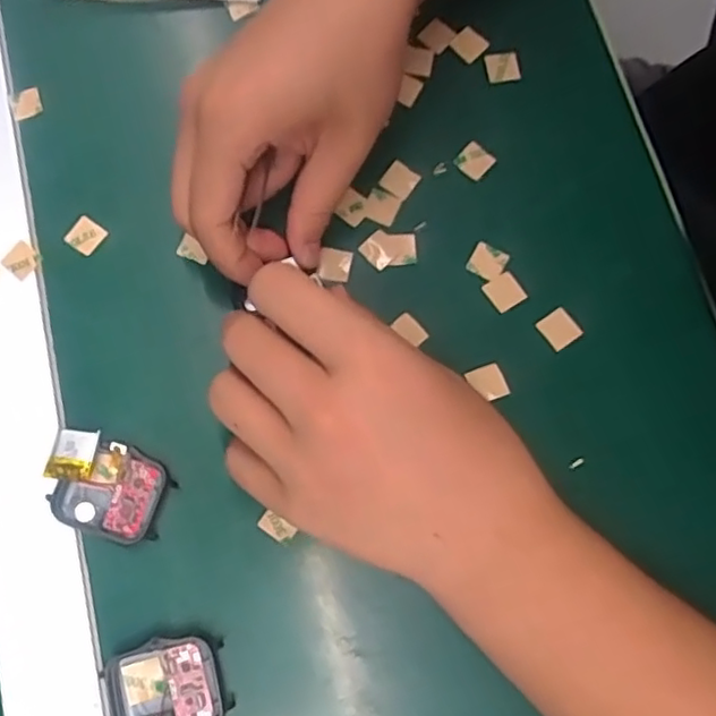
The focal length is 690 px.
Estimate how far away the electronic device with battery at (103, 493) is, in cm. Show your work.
Edges: (46, 464), (158, 510)
Physical size ≈ 5.0 cm
Size in the image = √((158 - 46)² + (510 - 464)²) = 121 px
Depth = focal length · physical size / size in the image = 690 · 5.0 / 121 = 28.5 cm
